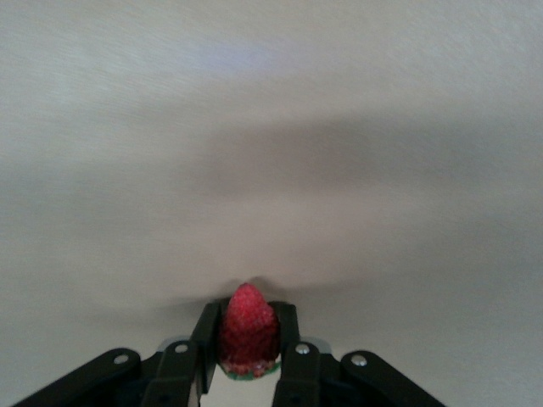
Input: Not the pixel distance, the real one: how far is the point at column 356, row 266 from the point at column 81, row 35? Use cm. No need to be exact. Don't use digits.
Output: Fifteen centimetres.
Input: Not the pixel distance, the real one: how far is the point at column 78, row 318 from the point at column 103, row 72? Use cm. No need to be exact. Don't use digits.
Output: Twelve centimetres.
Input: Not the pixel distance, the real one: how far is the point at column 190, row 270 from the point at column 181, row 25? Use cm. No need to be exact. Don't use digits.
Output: Ten centimetres.
